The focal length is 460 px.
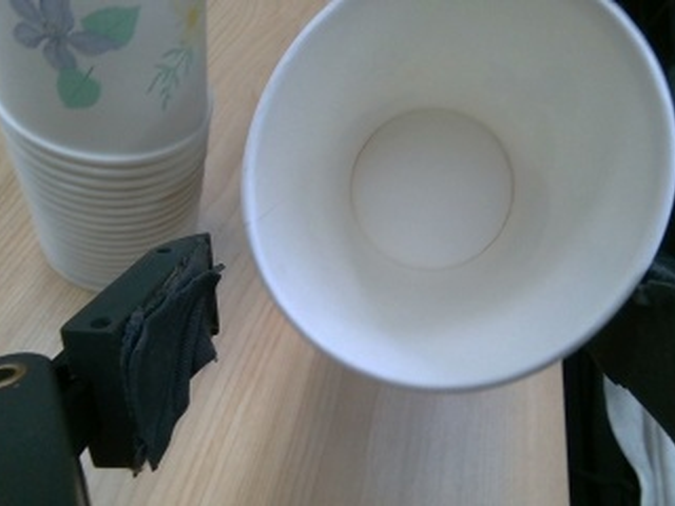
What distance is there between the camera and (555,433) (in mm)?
258

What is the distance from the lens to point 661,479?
0.235m

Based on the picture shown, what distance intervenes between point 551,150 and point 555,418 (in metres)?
0.210

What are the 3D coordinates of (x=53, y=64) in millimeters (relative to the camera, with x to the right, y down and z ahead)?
(-76, -51, 125)

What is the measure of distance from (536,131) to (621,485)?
0.229 m

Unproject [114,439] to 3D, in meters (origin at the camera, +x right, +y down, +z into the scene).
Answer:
(-0.034, 0.029, 0.072)

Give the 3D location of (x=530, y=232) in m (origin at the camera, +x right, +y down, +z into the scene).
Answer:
(0.050, -0.005, 0.116)

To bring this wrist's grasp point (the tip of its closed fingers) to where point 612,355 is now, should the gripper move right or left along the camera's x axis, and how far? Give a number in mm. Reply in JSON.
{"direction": "right", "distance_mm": 41}

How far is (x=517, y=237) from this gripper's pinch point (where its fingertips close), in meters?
0.038

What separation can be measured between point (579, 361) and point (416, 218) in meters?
0.233

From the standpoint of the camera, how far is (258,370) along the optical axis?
227 mm

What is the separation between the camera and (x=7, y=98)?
13.8 cm

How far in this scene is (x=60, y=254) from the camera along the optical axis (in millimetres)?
206

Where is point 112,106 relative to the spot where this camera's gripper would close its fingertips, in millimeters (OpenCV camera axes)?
(-80, -51, 24)

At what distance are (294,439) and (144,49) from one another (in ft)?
0.560

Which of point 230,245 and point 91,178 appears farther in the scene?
point 230,245

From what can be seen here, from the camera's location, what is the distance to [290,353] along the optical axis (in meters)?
0.236

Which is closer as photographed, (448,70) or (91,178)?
(448,70)

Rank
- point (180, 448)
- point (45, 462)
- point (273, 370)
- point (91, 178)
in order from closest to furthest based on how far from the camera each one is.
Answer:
1. point (45, 462)
2. point (91, 178)
3. point (180, 448)
4. point (273, 370)

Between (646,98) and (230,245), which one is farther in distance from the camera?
(230,245)

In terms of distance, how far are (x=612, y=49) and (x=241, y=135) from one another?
0.253 meters

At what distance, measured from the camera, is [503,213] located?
0.130m

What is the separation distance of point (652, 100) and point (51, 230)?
209mm

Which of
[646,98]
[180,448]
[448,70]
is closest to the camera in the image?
[646,98]

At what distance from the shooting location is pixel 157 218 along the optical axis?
190 millimetres

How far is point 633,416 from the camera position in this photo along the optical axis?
0.866ft

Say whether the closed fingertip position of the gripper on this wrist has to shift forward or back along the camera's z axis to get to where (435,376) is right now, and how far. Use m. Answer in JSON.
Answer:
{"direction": "back", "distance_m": 0.026}
